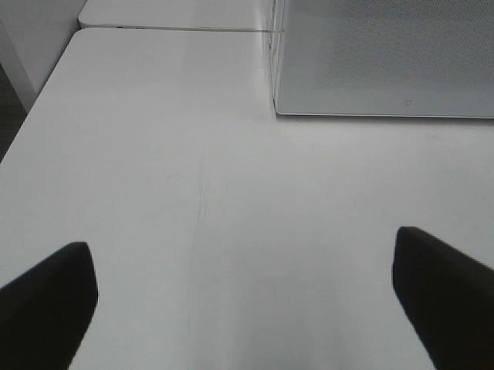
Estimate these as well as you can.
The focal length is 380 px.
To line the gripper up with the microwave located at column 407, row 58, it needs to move 7.9 in to the right.
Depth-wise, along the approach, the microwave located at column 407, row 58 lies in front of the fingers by 14.8 in.
